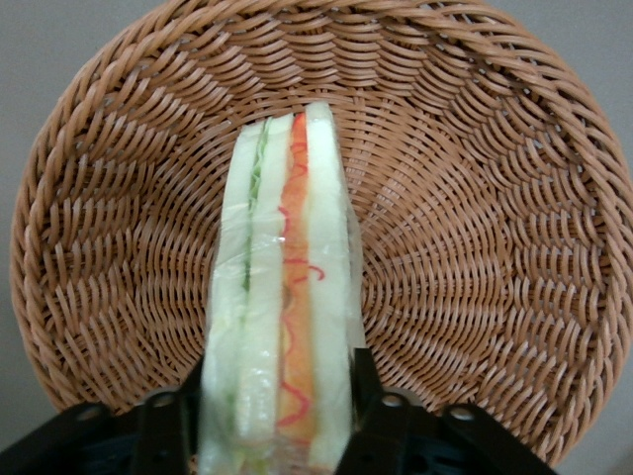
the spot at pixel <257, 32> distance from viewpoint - 162 millimetres
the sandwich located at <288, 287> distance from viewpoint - 136 millimetres
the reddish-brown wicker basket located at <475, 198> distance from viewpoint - 210 millimetres
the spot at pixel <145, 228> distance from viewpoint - 215 millimetres
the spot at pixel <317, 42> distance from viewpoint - 168 millimetres
